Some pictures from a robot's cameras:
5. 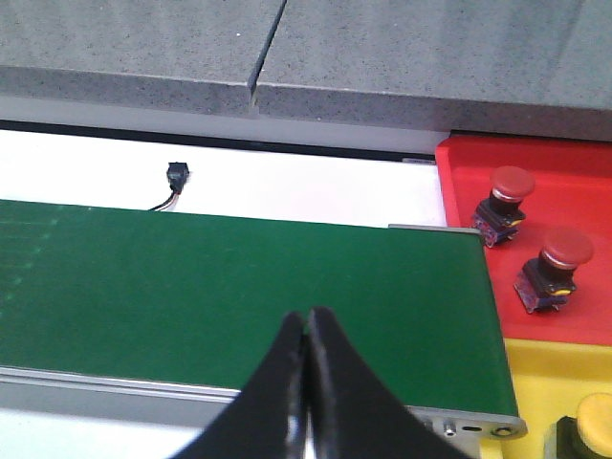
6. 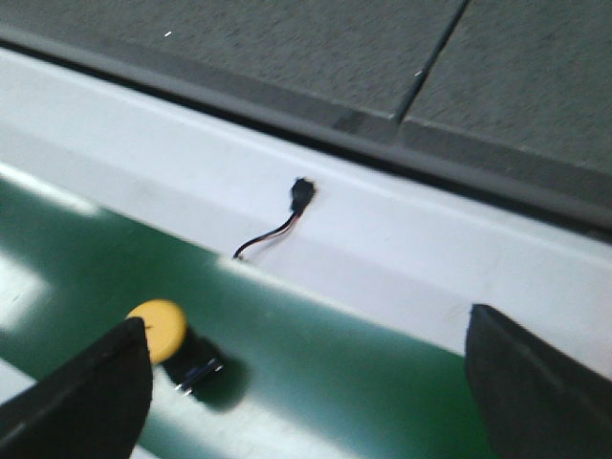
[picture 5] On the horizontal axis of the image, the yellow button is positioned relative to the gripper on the right.
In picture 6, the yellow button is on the left.
